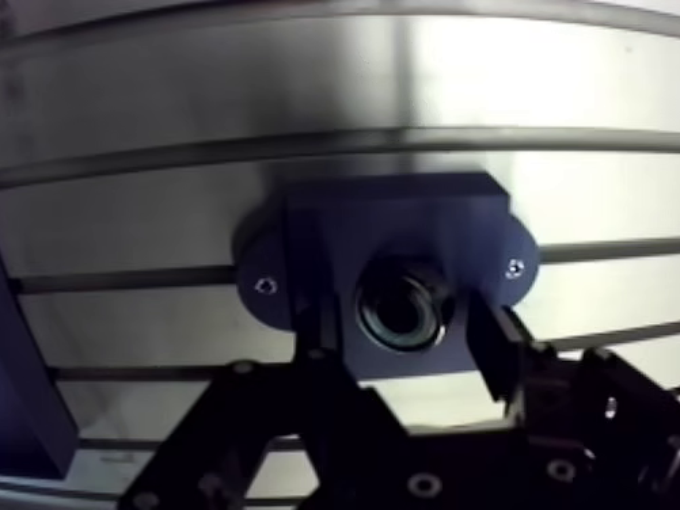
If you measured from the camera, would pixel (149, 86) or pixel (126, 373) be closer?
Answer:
Pixel (149, 86)
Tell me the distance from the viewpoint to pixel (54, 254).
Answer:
About 19.2 cm
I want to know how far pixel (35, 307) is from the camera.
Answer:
About 20.4 cm
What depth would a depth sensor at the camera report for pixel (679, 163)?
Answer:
About 19.1 cm
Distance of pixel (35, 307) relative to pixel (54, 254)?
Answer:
About 3.2 cm
